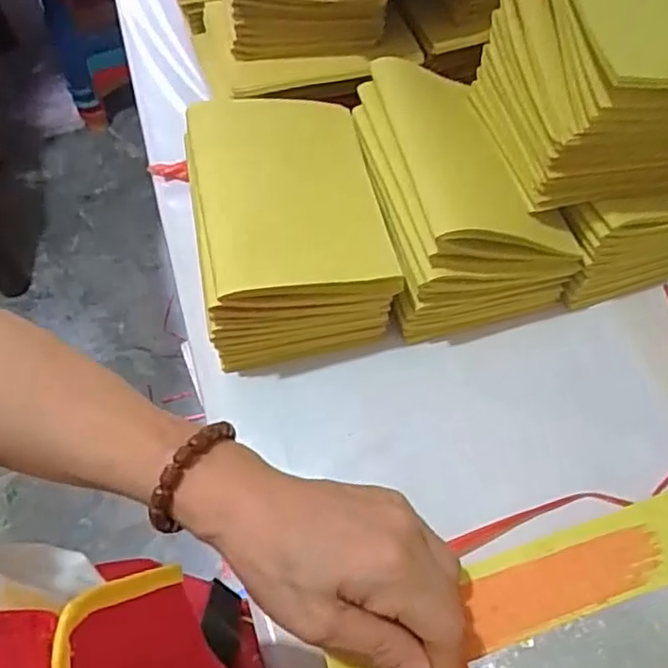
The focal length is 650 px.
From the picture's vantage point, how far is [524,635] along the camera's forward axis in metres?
0.31

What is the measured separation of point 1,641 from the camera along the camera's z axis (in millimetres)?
144

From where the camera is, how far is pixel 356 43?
52.9cm

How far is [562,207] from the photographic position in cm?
41.3

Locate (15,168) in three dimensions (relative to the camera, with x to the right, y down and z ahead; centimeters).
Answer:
(-91.4, -47.5, 186.0)

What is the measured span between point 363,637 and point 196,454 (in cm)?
10.2

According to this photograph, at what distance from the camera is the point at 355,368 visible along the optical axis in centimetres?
45.9

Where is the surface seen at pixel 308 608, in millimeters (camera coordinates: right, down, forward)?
(-10, 105, 249)

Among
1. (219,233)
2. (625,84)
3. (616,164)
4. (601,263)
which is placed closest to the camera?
(625,84)

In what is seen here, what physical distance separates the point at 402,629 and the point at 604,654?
0.11 m

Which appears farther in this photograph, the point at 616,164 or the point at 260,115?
the point at 260,115

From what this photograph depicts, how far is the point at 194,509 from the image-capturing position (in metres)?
0.27

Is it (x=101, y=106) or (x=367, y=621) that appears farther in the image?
(x=101, y=106)

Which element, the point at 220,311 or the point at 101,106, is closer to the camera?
the point at 220,311

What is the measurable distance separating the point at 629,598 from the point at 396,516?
0.440 feet

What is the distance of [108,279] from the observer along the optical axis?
67.89 inches

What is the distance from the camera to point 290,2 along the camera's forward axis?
485 mm

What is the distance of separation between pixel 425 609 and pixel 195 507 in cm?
10.2

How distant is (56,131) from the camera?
199.5 cm

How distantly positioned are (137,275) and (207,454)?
1502 mm

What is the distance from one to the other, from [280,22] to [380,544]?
412mm

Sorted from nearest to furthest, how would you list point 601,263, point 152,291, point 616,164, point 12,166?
1. point 616,164
2. point 601,263
3. point 152,291
4. point 12,166

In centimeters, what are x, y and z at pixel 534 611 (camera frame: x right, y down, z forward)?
(9.6, 13.3, 31.0)
